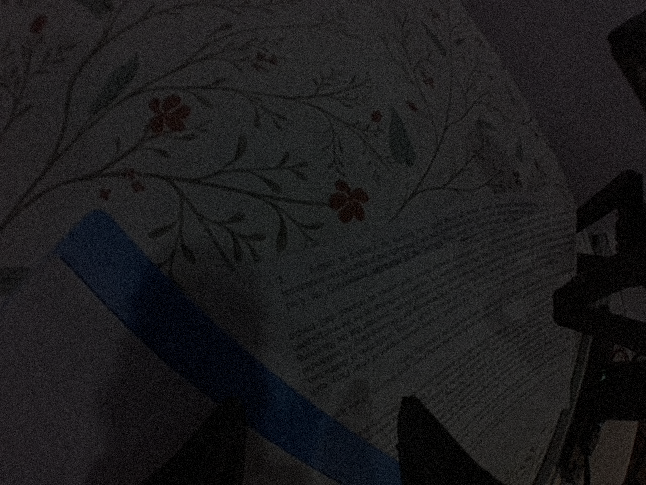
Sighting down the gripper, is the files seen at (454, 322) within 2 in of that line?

nope

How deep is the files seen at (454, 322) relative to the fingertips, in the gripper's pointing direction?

2.4 in

